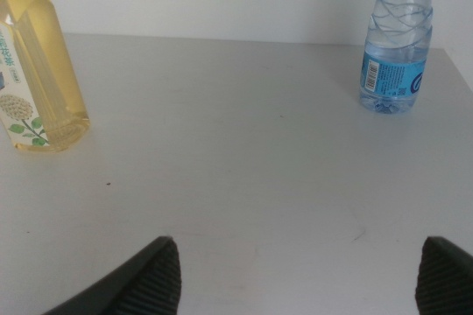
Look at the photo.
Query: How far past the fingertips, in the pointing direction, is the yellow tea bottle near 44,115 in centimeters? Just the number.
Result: 24.9
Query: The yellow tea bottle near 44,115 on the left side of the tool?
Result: yes
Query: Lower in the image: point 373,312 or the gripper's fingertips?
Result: point 373,312
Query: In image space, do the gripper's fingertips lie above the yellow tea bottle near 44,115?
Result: no
